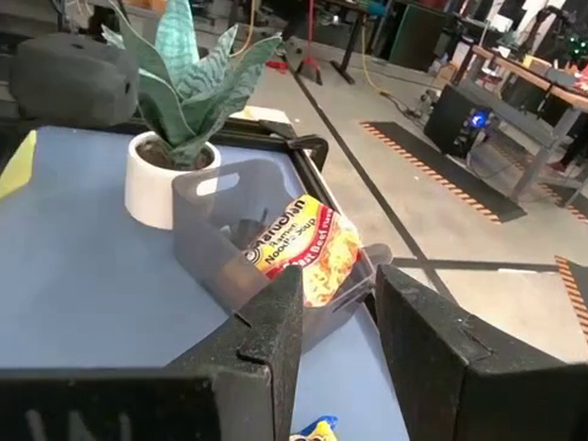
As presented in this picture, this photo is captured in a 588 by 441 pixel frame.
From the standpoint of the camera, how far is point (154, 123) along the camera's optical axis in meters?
0.403

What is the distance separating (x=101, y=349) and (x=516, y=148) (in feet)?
12.301

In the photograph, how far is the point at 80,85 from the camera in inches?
6.77

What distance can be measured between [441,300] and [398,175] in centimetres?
268.1

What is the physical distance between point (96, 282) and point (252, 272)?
5.95 inches

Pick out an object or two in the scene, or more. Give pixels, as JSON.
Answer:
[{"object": "clear bin", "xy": [241, 240]}]

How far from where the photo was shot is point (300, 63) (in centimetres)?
404.3

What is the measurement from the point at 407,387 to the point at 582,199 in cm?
405.1

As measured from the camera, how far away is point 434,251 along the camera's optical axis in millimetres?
2027

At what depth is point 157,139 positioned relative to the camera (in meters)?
0.453

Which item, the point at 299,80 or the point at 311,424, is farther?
the point at 299,80

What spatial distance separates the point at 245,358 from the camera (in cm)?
6.1

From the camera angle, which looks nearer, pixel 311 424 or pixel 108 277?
pixel 311 424

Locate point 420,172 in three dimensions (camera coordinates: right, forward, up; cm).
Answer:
(90.6, 282.1, 34.5)

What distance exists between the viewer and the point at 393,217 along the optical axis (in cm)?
220.0

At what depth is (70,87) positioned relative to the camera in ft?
0.563

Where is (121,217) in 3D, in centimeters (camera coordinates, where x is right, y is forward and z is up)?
(-18.8, 44.6, 0.3)

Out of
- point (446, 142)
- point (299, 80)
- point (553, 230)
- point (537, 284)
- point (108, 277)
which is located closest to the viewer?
point (108, 277)
